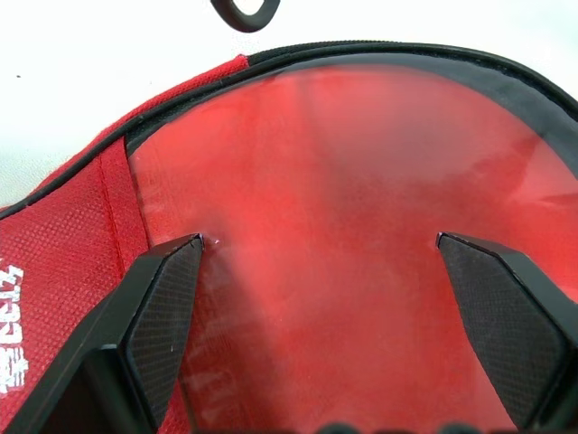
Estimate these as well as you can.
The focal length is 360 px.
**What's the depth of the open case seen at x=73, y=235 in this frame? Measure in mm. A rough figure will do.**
94

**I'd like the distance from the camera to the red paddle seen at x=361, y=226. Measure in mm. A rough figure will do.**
109

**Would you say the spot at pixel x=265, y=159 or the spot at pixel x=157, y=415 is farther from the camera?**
spot at pixel x=265, y=159

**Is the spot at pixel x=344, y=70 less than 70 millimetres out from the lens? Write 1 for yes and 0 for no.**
0

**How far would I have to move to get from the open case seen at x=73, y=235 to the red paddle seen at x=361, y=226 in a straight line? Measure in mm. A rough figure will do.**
81

